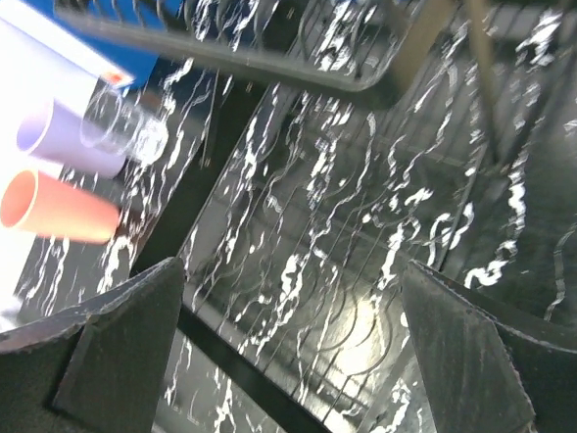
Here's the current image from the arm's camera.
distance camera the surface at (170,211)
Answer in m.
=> 0.428 meters or so.
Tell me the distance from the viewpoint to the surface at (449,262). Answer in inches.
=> Looks like 12.8 inches.
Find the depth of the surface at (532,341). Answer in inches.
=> Somewhere near 2.8 inches.
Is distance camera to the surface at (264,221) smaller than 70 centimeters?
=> yep
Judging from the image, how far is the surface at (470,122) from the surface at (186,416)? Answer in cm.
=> Somewhere around 42.1 centimeters.
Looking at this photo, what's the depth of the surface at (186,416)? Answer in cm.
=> It's about 42.0 centimeters away.
